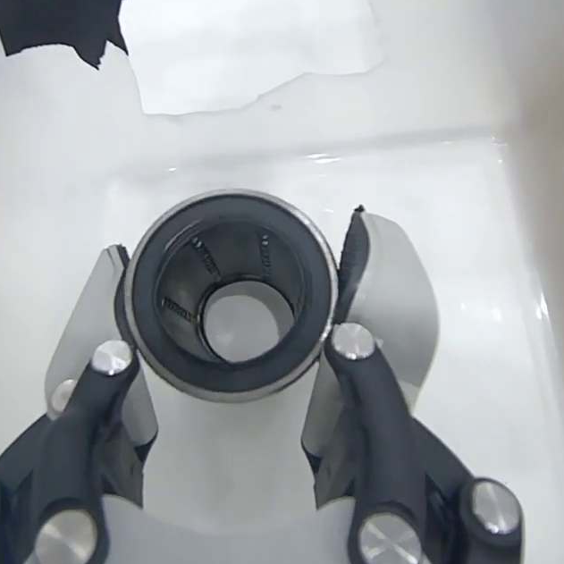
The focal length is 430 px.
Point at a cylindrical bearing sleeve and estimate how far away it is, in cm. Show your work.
Location: (226, 373)
Endpoints: (123, 299), (334, 292)
Apparent size = sqrt((334 - 123)**2 + (299 - 292)**2) = 211 px
Real size ~ 5.1 cm
Depth = focal length * real size / apparent size = 430 * 5.1 / 211 = 10.4 cm
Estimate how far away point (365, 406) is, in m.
0.076
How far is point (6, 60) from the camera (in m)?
0.120
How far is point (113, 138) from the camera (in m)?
0.166
